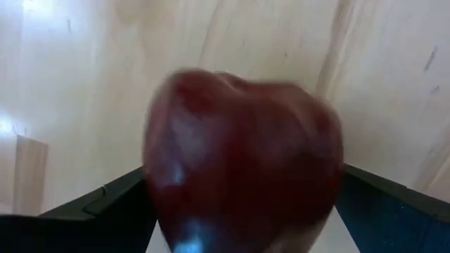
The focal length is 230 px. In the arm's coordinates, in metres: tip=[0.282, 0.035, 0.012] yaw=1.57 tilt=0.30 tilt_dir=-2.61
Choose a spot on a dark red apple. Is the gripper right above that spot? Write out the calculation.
Dark red apple: pixel (242, 158)
Going straight down, the gripper lands at: (248, 168)
Offset right in the picture ≈ 0.001 m
Offset up in the picture ≈ 0.015 m
Picture right, in the arm's axes = (cos(yaw), sin(yaw)) = (cos(1.57), sin(1.57)) = (0.001, 1.000)
Picture up, in the arm's axes = (-sin(yaw), cos(yaw)) = (-1.000, 0.001)
Move = offset right × picture right + offset up × picture up = 0.001 × (0.001, 1.000) + 0.015 × (-1.000, 0.001) = (-0.015, 0.001) m
Goal = tip + move = (0.282, 0.035) + (-0.015, 0.001) = (0.267, 0.036) m
Distance to move = √((-0.015)² + 0.001²) = 0.015 m
Lined up (within 0.02 m)? 0.015 < 0.02, so yes
